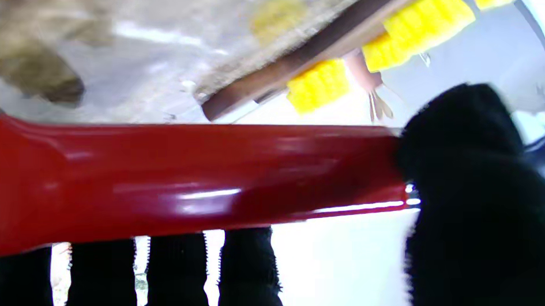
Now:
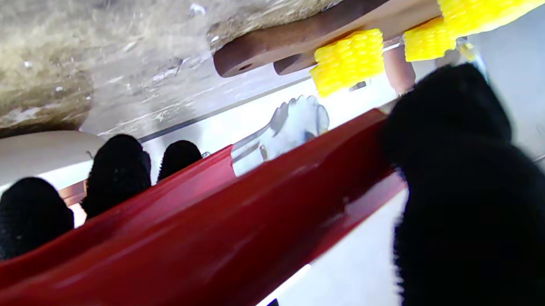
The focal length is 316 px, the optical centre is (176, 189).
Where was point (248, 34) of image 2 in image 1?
[229, 86]
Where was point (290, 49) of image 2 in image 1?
[267, 88]
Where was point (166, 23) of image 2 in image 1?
[163, 97]
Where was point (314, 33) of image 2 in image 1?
[284, 72]
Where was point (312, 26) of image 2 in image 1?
[281, 67]
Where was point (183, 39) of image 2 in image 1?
[176, 103]
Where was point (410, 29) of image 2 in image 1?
[366, 45]
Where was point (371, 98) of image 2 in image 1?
[345, 103]
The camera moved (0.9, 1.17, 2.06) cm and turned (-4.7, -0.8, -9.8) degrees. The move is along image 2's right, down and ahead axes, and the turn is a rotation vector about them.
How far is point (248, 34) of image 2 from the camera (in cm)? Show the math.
Match in image 1: (229, 86)
Lens distortion: small
With the camera's turn undone = (229, 86) rotated by (4.7, 0.8, 9.8) degrees = (255, 68)
Shift in y = 68 - 34 = 34 px
Pixels from centre = 68 - 189 = -121 px
Depth = (focal length · move down - pixels from centre · move ahead) / shift = (316 · 1.17 - (-121) · 2.06) / 34 = (369.72 - (-249.26)) / 34 = 618.98 / 34 = 18.2 cm
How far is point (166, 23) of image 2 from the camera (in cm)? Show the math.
Match in image 1: (163, 97)
Lens distortion: small
With the camera's turn undone = (163, 97) rotated by (4.7, 0.8, 9.8) degrees = (186, 68)
Shift in y = 68 - 23 = 45 px
Pixels from centre = 68 - 189 = -121 px
Depth = (focal length · move down - pixels from centre · move ahead) / shift = (316 · 1.17 - (-121) · 2.06) / 45 = (369.72 - (-249.26)) / 45 = 618.98 / 45 = 13.8 cm
